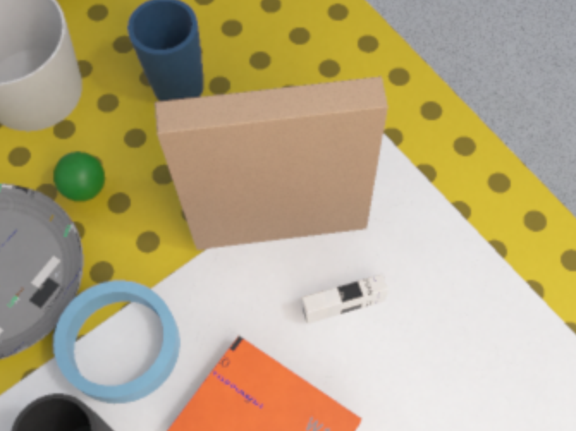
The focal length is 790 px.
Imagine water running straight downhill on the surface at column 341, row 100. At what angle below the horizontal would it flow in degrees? 0
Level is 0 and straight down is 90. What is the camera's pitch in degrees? 65
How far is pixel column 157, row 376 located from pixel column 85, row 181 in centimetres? 17.7
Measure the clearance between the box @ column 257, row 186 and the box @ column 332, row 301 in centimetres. 5.3
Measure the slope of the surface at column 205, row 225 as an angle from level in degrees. 90
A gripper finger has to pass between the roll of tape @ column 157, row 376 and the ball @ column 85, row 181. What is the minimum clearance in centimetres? 8.2
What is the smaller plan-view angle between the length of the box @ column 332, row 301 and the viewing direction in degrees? 76
